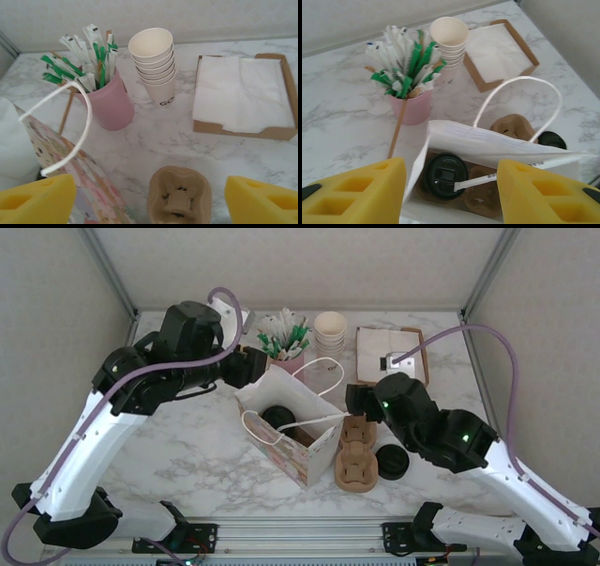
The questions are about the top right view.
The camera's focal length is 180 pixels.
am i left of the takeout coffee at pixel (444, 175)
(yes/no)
No.
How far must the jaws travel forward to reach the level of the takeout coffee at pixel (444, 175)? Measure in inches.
The approach depth from the fingertips to the takeout coffee at pixel (444, 175) is about 6.6 in.
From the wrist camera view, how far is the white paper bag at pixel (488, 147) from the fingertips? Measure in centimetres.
The distance separating the white paper bag at pixel (488, 147) from the fingertips is 20.5 cm.
